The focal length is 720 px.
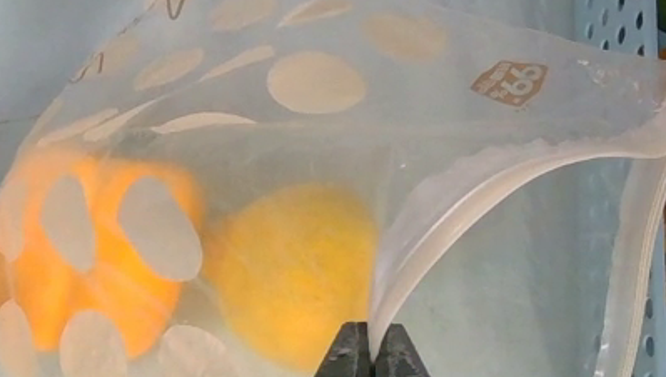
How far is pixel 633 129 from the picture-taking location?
197 millimetres

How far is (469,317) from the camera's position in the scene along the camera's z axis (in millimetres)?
333

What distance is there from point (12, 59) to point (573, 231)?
0.270 metres

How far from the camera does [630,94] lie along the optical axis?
0.691 ft

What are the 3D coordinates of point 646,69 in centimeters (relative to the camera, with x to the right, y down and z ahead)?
(9.7, -3.7, 21.9)

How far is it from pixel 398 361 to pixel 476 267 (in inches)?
9.02

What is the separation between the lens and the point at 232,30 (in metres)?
0.319

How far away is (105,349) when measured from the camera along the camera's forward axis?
25.5 cm

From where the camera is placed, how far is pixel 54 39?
332 millimetres

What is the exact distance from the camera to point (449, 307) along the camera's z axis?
1.092 ft

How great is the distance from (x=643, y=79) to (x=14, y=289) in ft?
0.775

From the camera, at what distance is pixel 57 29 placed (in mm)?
333

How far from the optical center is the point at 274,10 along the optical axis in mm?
328

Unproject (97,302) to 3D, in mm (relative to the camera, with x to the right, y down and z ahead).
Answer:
(-81, 40, 253)

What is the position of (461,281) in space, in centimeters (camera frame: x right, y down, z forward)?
(6.1, 4.4, 33.6)
